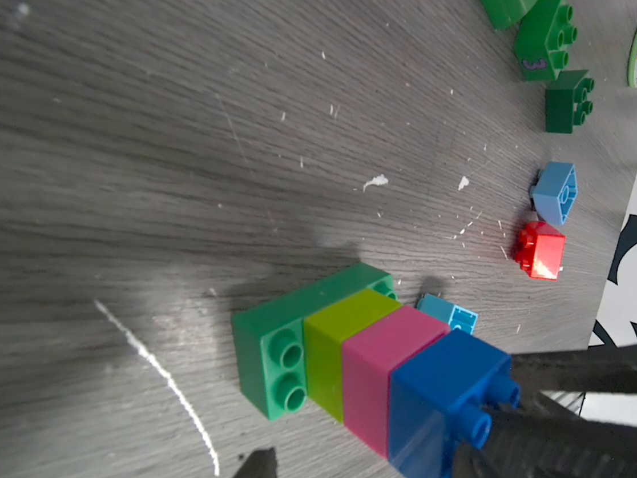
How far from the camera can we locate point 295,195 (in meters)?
0.14

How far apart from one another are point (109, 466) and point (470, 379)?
0.11 metres

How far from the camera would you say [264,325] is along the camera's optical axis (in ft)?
0.41

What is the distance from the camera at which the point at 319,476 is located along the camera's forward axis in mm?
183

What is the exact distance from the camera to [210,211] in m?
0.12

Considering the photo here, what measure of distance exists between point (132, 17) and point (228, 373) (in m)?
0.10

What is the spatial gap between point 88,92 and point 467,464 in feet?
0.37

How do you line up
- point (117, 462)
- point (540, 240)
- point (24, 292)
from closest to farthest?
point (24, 292) → point (117, 462) → point (540, 240)

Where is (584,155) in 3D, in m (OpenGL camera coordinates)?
(0.261, 0.077, -0.351)

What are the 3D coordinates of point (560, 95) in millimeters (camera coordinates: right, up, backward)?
(171, 94, -256)

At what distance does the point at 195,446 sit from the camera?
0.13 meters

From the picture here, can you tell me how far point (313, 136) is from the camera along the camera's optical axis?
5.48 inches

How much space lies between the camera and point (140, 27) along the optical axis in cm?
10.0

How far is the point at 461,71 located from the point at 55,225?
0.588ft

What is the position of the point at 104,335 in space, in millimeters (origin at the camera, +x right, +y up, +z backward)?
(-56, -24, -109)

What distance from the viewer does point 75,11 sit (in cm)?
9.2

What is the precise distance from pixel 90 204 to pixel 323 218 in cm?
7.6

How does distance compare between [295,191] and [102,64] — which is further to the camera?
[295,191]

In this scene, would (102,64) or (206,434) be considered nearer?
(102,64)

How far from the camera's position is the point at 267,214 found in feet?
0.44

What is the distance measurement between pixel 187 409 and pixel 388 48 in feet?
0.47

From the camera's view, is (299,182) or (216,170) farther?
(299,182)

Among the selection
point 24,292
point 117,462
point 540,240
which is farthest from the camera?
point 540,240
